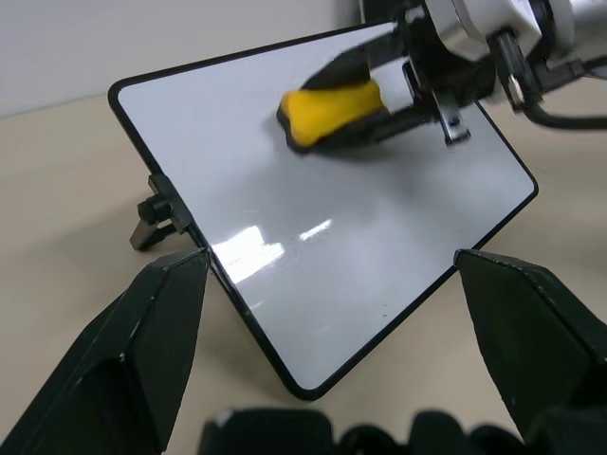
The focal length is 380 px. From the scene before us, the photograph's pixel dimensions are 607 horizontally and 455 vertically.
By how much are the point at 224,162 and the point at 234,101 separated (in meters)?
0.043

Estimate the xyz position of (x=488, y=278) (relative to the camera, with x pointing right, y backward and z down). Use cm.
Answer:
(4.4, -8.8, 1.2)

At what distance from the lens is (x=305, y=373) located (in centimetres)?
19.0

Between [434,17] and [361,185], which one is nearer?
[434,17]

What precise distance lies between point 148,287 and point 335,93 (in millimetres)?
192

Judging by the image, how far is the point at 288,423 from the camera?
0.168 feet

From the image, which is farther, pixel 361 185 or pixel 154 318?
pixel 361 185

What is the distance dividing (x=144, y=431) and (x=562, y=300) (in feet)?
0.262

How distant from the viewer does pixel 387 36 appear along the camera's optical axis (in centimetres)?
21.8

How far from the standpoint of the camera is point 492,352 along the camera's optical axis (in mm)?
84

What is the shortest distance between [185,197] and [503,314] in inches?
6.30

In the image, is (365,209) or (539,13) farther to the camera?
(365,209)

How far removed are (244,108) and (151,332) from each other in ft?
0.613

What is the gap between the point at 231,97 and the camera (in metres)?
0.227

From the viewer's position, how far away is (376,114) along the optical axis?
22.5 centimetres

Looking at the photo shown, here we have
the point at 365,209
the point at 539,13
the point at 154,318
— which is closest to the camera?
the point at 154,318

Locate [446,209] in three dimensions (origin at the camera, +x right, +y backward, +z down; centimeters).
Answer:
(10.3, -26.8, -1.5)

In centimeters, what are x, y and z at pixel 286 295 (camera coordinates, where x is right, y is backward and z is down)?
(-0.8, -20.0, 3.5)

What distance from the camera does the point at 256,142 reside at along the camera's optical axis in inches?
8.81

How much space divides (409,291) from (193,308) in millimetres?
169

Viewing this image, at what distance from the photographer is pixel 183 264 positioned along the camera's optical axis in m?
0.084

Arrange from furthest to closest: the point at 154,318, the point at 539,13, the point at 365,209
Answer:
the point at 365,209, the point at 539,13, the point at 154,318

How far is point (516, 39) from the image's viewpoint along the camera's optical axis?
0.172 m
